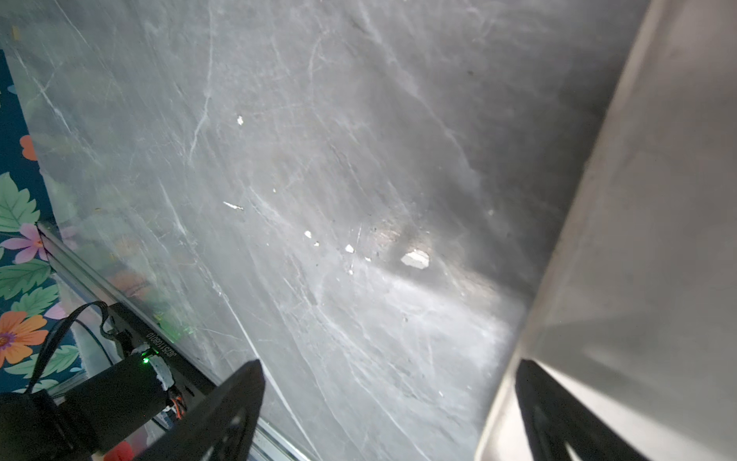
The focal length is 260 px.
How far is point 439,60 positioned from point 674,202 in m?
0.080

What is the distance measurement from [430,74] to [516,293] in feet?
0.268

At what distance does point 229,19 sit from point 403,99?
3.99 inches

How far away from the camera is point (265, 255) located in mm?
169

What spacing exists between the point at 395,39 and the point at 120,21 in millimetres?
196

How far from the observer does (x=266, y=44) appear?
0.122 m

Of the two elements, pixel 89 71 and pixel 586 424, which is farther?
pixel 89 71

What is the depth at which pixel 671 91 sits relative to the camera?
0.062 m

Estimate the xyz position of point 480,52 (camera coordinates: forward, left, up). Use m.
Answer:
(0.081, -0.036, 0.054)

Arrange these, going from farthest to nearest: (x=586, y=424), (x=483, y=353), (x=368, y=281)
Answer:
(x=368, y=281) > (x=483, y=353) > (x=586, y=424)

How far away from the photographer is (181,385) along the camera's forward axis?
0.276 meters

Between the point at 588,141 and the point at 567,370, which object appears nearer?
the point at 588,141

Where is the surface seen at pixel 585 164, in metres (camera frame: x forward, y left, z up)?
(0.076, -0.066, 0.019)

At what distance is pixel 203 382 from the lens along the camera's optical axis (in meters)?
0.268

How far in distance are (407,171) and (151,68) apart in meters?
0.182

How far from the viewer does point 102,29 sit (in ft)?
0.617

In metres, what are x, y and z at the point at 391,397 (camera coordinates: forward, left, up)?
(0.149, -0.013, -0.087)

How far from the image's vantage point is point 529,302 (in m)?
0.096

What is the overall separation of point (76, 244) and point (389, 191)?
434mm

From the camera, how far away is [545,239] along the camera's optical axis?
87 millimetres

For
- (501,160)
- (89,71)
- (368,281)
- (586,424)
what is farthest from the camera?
(89,71)

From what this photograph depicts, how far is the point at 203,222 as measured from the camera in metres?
0.195
